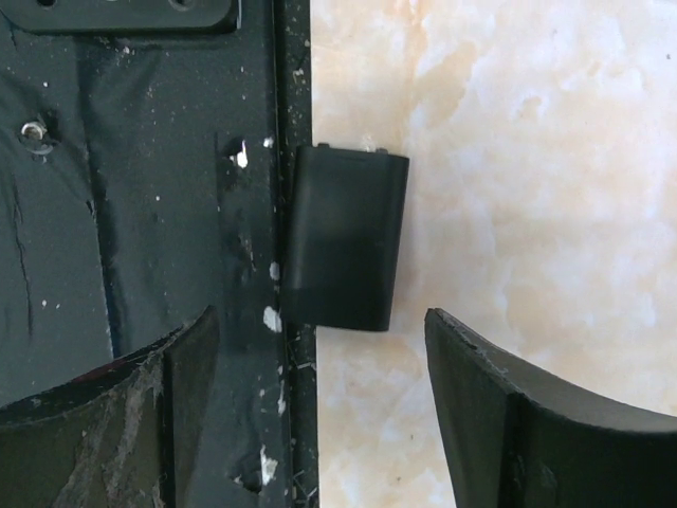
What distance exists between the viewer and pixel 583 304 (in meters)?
0.175

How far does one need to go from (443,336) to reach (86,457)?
0.087 metres

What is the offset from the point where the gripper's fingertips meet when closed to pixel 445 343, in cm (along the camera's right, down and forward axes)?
(3.4, 0.2, -2.7)

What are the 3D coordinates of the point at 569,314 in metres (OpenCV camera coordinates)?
(0.088, 0.023, 0.175)

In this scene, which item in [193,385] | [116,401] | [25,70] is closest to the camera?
[116,401]

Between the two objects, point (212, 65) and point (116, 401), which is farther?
point (212, 65)

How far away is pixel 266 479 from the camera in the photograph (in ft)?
0.598

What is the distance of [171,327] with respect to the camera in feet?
0.542

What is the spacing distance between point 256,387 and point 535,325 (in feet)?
0.359

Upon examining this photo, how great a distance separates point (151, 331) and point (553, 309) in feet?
0.493

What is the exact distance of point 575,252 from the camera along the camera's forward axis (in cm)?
17.0

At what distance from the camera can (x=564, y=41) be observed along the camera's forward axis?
6.07 inches

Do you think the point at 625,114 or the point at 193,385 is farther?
the point at 625,114

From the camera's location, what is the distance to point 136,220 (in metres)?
0.156

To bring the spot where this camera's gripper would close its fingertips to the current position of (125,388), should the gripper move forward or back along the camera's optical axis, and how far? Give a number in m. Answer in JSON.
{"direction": "back", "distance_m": 0.065}

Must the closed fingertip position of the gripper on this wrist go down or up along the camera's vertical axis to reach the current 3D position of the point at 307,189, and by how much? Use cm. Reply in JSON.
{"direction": "up", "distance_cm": 4.3}

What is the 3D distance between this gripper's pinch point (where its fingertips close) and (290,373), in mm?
38

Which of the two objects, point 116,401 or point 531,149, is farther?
point 531,149

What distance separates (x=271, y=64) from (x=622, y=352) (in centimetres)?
17.1

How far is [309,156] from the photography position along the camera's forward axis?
15.6 centimetres

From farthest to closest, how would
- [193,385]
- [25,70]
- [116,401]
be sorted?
[25,70]
[193,385]
[116,401]

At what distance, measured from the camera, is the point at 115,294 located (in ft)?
0.525

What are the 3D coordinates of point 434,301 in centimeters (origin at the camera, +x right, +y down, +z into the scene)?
(3.6, 1.8, 17.2)

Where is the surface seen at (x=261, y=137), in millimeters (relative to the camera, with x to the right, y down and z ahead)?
(-26, -39, 154)

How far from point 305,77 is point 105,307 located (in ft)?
0.345

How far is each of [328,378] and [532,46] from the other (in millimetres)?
139

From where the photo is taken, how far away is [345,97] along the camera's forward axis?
15.5 centimetres
